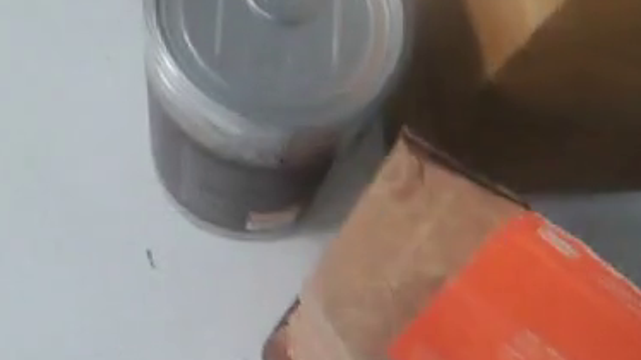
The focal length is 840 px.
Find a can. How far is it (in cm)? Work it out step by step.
Location: (278, 18)
Opposite edges: (146, 62), (406, 53)
Span in the image = sqrt((406 - 146)^2 + (62 - 53)^2) = 260 px
True span ≈ 7.3 cm
Depth = focal length * true span / span in the image = 840 * 7.3 / 260 = 23.6 cm
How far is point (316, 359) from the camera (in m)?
0.278
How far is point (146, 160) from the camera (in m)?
0.334
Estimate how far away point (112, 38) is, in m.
0.345
